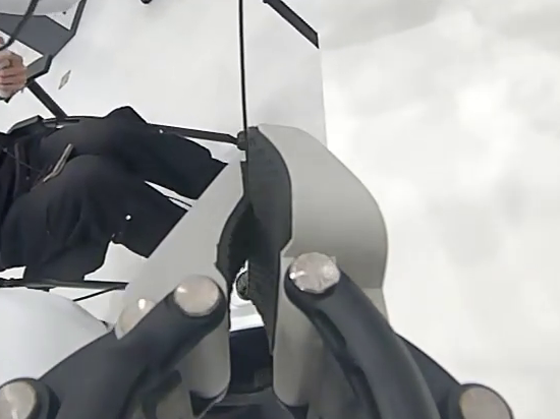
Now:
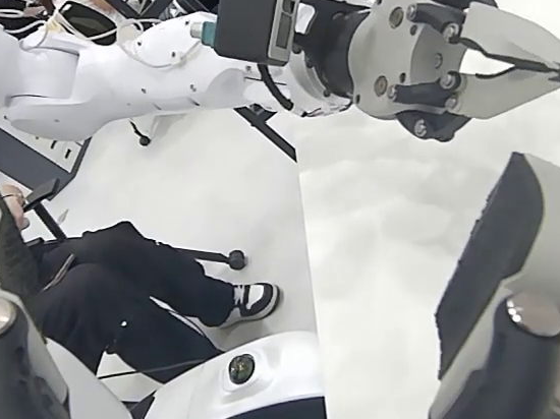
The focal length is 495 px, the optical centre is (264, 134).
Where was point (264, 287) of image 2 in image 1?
hidden
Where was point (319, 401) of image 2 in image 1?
hidden
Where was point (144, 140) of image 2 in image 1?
out of view
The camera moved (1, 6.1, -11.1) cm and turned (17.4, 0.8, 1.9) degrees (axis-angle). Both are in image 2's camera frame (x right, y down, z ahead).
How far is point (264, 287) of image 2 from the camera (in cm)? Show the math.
Same point in image 1: hidden, so can't triangulate
Depth by eye: about 136.8 cm
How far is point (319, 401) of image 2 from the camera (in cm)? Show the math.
Same point in image 1: hidden, so can't triangulate
Depth by eye: about 65.9 cm
